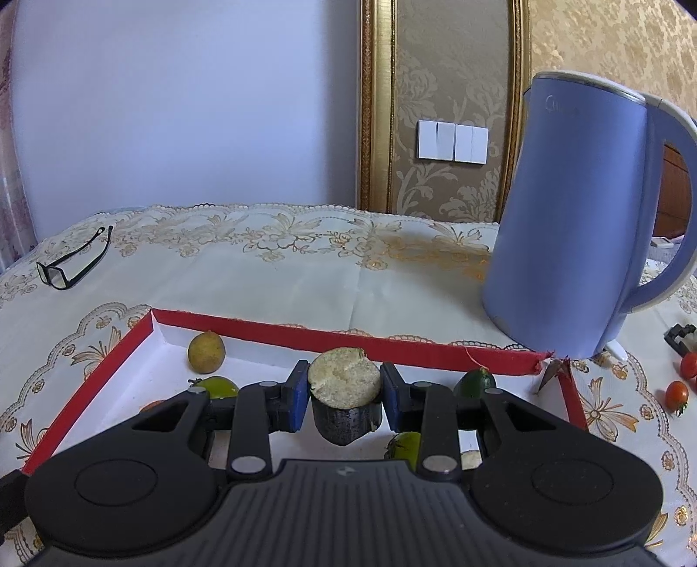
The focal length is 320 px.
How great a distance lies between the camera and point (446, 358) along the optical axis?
204 millimetres

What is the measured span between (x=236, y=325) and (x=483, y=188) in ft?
2.313

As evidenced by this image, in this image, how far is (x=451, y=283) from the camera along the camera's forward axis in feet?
1.095

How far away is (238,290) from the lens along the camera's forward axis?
1.054 ft

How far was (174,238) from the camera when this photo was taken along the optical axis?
43.5 cm

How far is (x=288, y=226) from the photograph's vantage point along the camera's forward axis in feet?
1.496

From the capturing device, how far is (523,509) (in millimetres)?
40

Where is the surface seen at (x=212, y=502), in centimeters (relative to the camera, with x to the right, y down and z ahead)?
(-2.3, 3.6, 4.4)

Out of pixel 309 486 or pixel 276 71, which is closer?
pixel 309 486

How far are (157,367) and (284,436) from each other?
4.91 inches

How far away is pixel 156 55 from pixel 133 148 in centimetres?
28.0

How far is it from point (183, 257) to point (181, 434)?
0.371 m

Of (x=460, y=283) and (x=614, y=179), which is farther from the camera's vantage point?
(x=460, y=283)

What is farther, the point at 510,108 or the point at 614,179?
the point at 510,108

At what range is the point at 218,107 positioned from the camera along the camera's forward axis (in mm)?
688

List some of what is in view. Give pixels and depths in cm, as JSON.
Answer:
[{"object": "red-rimmed box", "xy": [270, 332], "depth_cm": 22.3}, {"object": "blue kettle", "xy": [574, 218], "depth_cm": 18.8}]

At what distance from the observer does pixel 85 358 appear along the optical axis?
0.225 m

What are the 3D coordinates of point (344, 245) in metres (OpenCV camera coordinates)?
(-0.001, -0.056, 0.404)
